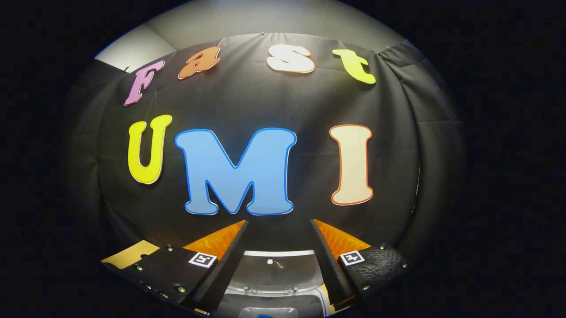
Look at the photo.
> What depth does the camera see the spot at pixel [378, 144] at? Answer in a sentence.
In this image, the depth of the spot at pixel [378, 144] is roughly 41.5 cm.
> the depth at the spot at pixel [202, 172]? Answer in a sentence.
The spot at pixel [202, 172] has a depth from the camera of 36.9 cm.
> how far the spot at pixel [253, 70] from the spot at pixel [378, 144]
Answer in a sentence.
The vector from the spot at pixel [253, 70] to the spot at pixel [378, 144] has a length of 53.6 cm.
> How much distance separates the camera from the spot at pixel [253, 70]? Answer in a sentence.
The spot at pixel [253, 70] has a depth from the camera of 39.2 cm.
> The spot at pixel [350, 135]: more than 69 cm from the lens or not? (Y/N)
N
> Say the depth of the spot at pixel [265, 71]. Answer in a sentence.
The spot at pixel [265, 71] lies at roughly 39.4 cm from the camera.
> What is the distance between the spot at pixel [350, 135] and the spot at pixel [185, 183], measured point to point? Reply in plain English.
Straight-line distance, the spot at pixel [350, 135] to the spot at pixel [185, 183]: 55.1 cm.
